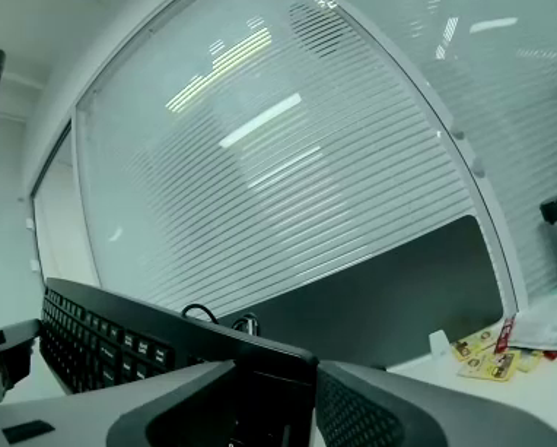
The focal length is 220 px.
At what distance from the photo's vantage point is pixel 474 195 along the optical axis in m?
0.358

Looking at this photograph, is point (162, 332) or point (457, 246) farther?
point (457, 246)

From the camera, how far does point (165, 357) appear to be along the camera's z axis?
0.098m

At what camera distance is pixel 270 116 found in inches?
20.34

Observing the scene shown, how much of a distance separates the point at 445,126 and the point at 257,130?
42.2 cm

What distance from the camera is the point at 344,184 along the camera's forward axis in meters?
0.452

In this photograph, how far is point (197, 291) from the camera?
1.829ft

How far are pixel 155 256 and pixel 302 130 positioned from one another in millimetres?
543

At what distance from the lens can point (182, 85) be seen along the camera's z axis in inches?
24.59

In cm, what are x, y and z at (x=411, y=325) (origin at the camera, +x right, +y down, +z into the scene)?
(26.5, 19.4, 36.3)

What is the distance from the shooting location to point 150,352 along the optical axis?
10.0 cm

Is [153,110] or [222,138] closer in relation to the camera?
[222,138]

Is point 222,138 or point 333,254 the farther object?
point 222,138

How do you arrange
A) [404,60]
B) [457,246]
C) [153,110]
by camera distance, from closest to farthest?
[457,246] < [404,60] < [153,110]

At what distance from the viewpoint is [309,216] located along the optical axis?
1.552ft

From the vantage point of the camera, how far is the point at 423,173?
1.309ft

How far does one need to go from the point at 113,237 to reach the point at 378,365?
35.79 inches

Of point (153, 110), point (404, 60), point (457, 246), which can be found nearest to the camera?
point (457, 246)

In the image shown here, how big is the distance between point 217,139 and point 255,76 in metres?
0.197

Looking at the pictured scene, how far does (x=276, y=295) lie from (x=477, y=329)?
44.3 centimetres

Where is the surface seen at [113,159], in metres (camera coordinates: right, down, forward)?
(-0.625, -0.256, 0.719)

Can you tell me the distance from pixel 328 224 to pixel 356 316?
199 mm

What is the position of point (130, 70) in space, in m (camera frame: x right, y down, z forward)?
(-0.611, -0.654, 0.739)
